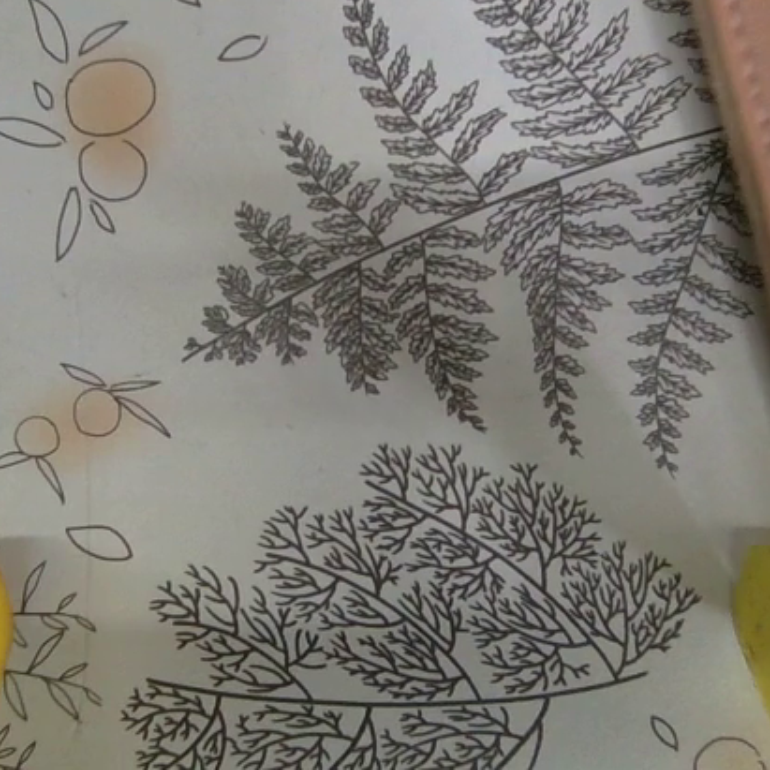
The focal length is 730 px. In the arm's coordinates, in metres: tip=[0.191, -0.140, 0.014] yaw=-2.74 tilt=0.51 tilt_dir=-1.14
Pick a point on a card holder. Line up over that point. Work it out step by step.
Card holder: at (765, 6)
Spot straight below the gripper: (371, 580)
Error right in the picture ≈ 0.052 m
Error up in the picture ≈ 0.074 m
Picture right, in the arm's axes = (cos(yaw), sin(yaw)) = (cos(-2.74), sin(-2.74)) = (-0.920, -0.391)
Picture up, in the arm's axes = (-sin(yaw), cos(yaw)) = (0.391, -0.920)
Move = error right × picture right + error up × picture up = 0.052 × (-0.920, -0.391) + 0.074 × (0.391, -0.920) = (-0.019, -0.088) m
Target = tip + move = (0.191, -0.140) + (-0.019, -0.088) = (0.172, -0.228) m
Distance to move = √((-0.019)² + (-0.088)²) = 0.090 m
Lined up to begin with (within 0.02 m)? 0.090 ≥ 0.02, so no
